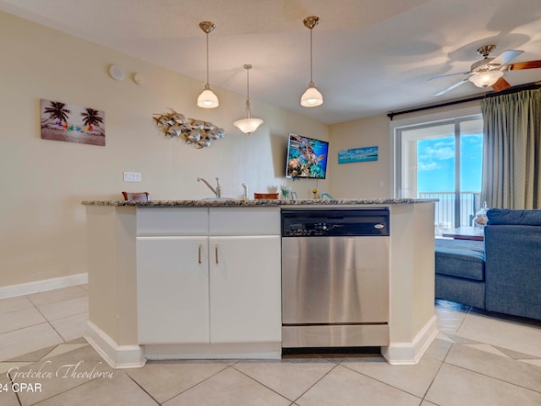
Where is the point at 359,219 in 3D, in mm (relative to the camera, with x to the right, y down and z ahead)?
(492, 94, 1514)

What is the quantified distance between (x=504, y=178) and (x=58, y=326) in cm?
578

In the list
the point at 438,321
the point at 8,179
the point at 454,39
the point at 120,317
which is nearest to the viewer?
the point at 120,317

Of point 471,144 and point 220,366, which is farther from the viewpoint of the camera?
point 471,144

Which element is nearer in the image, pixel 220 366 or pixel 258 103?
pixel 220 366

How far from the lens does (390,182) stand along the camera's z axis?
560 centimetres

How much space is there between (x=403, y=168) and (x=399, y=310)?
4.67m

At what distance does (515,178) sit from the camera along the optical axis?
13.7 ft

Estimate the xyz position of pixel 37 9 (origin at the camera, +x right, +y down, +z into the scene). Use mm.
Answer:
(-1818, -1506, 2113)

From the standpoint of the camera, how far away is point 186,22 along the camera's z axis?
91.2 inches

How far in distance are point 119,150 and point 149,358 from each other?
8.19 feet

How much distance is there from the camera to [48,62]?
271 cm

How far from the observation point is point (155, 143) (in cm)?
353

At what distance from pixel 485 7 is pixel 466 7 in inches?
6.7

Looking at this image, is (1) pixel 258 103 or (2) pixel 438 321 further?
(1) pixel 258 103

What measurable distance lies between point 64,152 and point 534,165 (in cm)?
614

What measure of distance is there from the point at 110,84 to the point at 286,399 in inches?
139

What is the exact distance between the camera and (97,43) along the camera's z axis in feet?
9.94

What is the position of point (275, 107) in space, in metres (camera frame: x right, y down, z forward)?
(0.09, -1.80, 5.17)

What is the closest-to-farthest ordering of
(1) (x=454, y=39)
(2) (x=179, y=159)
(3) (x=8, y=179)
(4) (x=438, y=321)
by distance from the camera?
(4) (x=438, y=321), (3) (x=8, y=179), (1) (x=454, y=39), (2) (x=179, y=159)

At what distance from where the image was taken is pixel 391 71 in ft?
12.2

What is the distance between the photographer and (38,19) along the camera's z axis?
260 cm

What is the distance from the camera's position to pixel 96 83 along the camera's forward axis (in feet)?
9.93
